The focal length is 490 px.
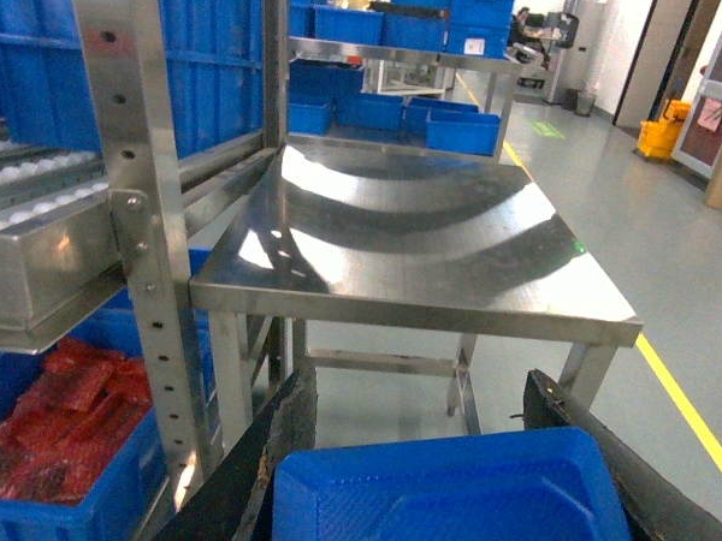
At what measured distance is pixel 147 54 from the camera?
43.3cm

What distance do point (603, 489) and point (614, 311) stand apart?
58.9cm

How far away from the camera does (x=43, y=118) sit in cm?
83.4

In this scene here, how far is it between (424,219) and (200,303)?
39.2cm

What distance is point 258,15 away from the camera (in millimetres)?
1003

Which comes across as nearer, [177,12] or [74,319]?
[74,319]

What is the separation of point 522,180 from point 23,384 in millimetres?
1064

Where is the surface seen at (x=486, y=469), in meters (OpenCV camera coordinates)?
(0.016, 0.025, 0.060)

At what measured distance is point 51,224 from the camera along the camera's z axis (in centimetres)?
40.4

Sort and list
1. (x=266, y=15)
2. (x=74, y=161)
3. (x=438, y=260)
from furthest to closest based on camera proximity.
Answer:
(x=266, y=15)
(x=74, y=161)
(x=438, y=260)

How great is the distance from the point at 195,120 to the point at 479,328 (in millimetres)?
593

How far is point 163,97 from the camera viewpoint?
1.531ft

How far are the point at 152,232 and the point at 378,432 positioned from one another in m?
1.09

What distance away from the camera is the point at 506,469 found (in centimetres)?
6.0

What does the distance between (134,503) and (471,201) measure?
741mm

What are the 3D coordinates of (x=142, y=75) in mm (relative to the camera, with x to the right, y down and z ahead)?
(-187, -169, 429)

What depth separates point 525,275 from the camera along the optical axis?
0.65m

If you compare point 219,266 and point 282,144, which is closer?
point 219,266

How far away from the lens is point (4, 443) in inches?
31.22

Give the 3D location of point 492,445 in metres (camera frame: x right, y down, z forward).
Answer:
(0.017, 0.023, 0.063)

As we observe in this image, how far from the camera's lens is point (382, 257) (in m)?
0.67

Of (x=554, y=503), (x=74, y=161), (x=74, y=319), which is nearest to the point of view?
(x=554, y=503)
